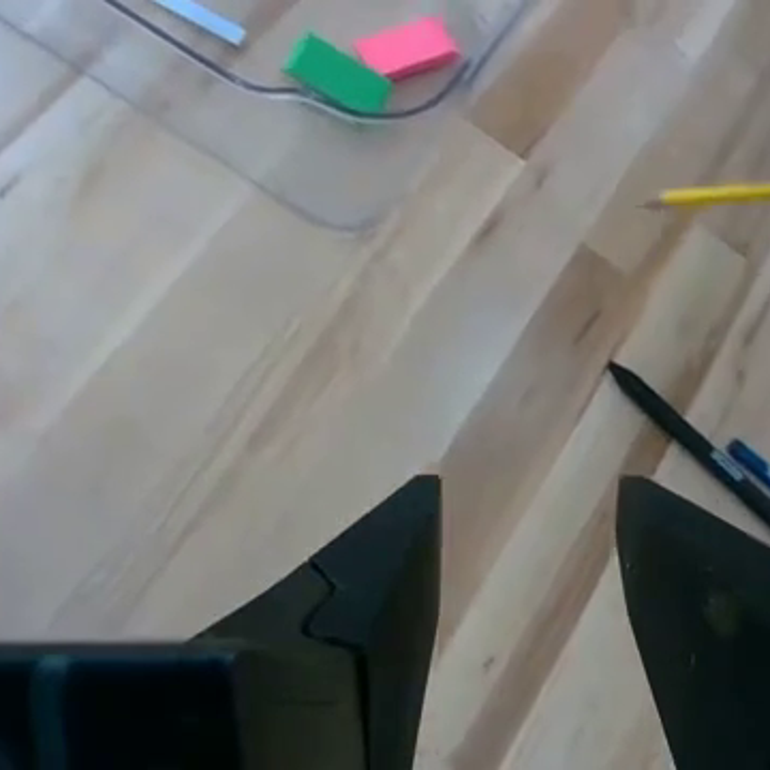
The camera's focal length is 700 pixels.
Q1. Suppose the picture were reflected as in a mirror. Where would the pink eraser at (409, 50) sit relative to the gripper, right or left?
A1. right

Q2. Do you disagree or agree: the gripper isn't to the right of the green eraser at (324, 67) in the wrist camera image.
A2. disagree

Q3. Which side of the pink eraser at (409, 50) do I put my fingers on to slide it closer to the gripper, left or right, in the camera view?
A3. left

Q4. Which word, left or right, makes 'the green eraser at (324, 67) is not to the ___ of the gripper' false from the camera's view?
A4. left

